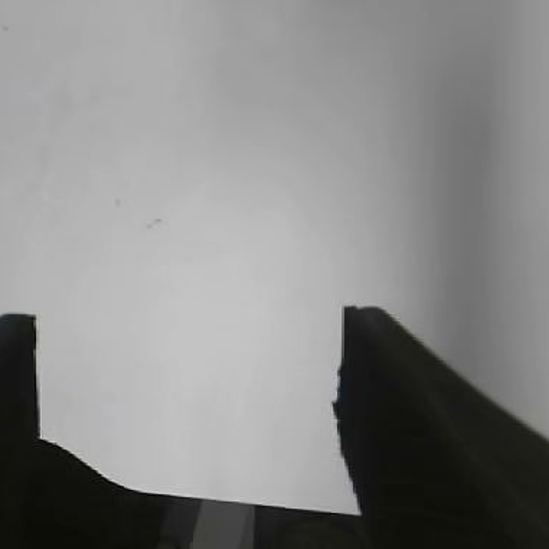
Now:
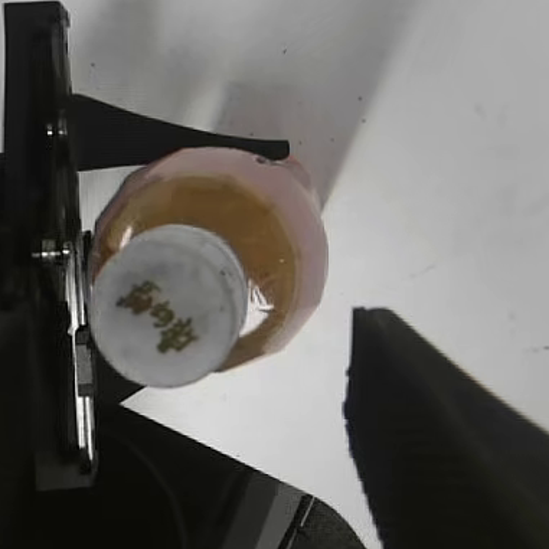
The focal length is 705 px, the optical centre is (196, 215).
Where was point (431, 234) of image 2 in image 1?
[19, 154]
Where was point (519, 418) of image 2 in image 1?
on the gripper
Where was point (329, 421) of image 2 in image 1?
hidden
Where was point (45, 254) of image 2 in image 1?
out of view
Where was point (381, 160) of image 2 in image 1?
out of view
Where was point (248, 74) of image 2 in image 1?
out of view
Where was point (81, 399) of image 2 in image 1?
out of view
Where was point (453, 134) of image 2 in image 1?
out of view
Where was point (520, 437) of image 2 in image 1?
on the gripper
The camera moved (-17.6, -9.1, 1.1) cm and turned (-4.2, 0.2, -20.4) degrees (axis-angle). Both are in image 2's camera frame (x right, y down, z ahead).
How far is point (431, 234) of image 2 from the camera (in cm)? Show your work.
In image 1: (19, 154)
Lens distortion: small
Without the rotation = (19, 154) rotated by (4.2, -0.2, 20.4) degrees = (56, 43)
Disparity in x = 56 − 431 = -375 px
Pixels from centre = 56 − 196 = -140 px
Depth = (focal length × move right − pixels from centre × move ahead) ÷ disparity = (705 × (-17.6) − (-140) × 1.1) ÷ (-375) = (-12408 − (-154)) ÷ (-375) = -12254 ÷ (-375) = 32.7 cm
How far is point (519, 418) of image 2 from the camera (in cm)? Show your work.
In image 1: it moves with the camera, so can't triangulate
Depth ≈ 8.5 cm
